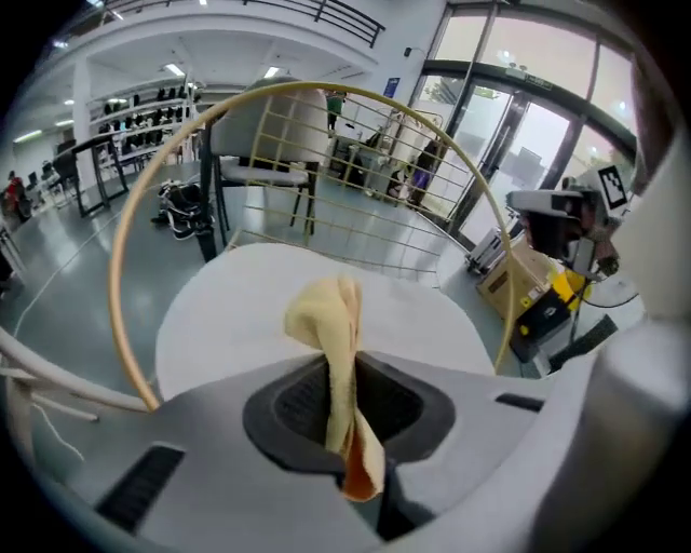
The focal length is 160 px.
**Question:** For my depth test, please say which of point (312, 225) and point (406, 154) is the farther object.
A: point (406, 154) B: point (312, 225)
**Answer:** A: point (406, 154)

**Question:** For my depth test, please say which of point (456, 291) and point (382, 205) is the farther object.
A: point (456, 291) B: point (382, 205)
**Answer:** B: point (382, 205)

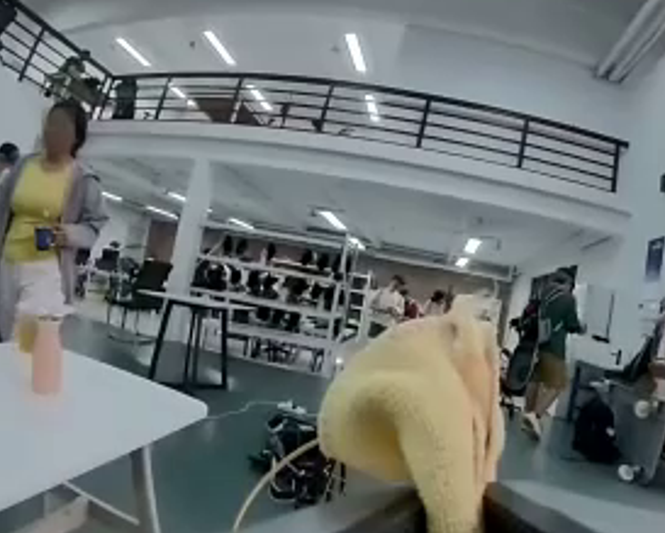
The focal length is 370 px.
**Question:** For my depth test, please say which of point (524, 174) and point (507, 475) is the farther object.
A: point (524, 174) B: point (507, 475)
**Answer:** A: point (524, 174)

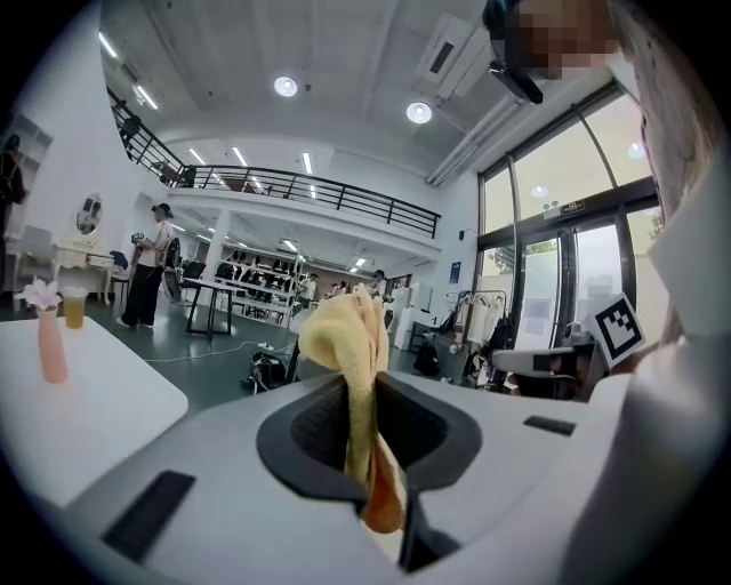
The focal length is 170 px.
**Question:** For my depth test, please say which of point (242, 150) and point (222, 211) is the farther object.
A: point (222, 211) B: point (242, 150)
**Answer:** B: point (242, 150)

